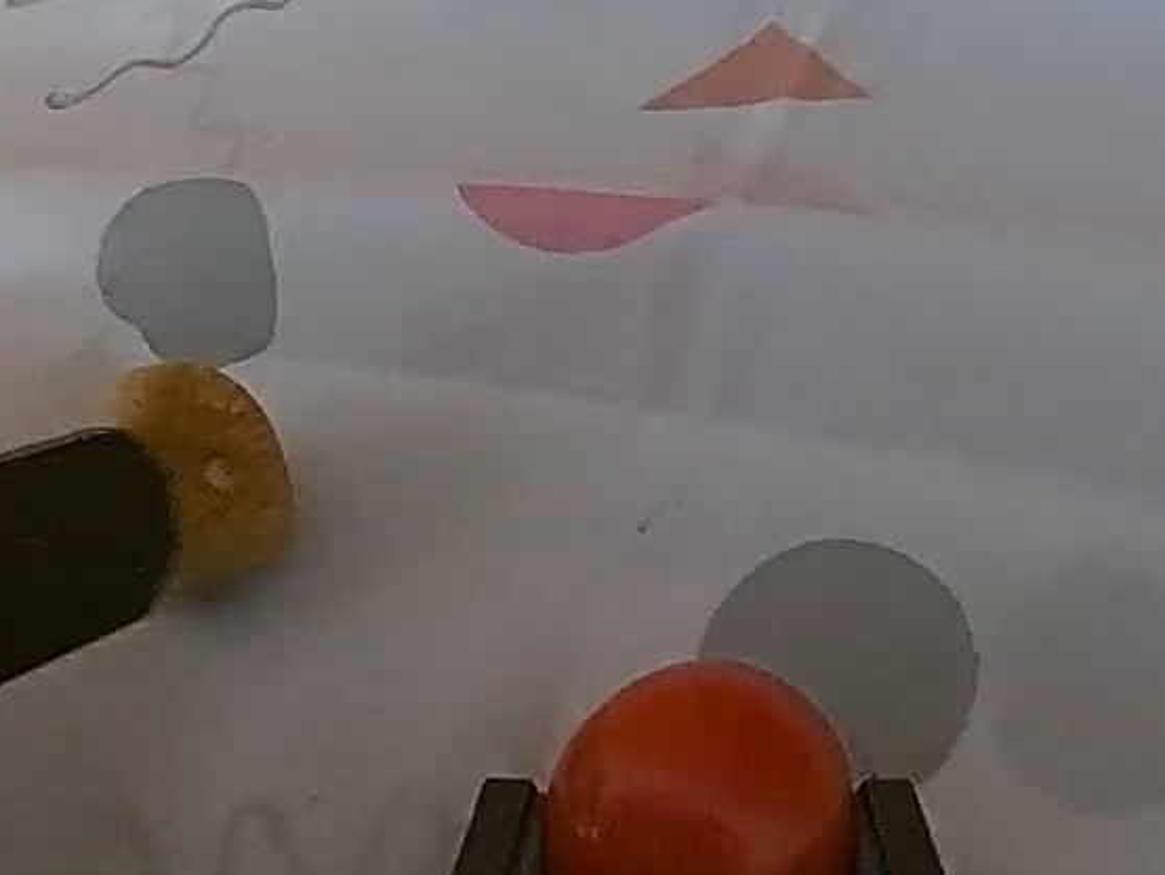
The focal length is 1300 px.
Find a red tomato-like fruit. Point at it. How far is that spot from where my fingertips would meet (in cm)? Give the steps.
Where the fingertips would meet: pixel (701, 826), depth: about 12.9 cm
Red tomato-like fruit: pixel (703, 791), depth: about 10.8 cm
Ahead = object depth - fingertip depth = 10.8 - 12.9 = -2.1 cm
Right of the fingertips: about 0.0 cm
Down from the fingertips: about -0.9 cm
Straight-line distance = sqrt(ahead^2 + right^2 + down^2) = sqrt((-2.1)^2 + 0.0^2 + (-0.9)^2) = 2.3 cm
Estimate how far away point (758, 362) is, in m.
0.15
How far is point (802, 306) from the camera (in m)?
0.15
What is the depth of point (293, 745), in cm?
13.3
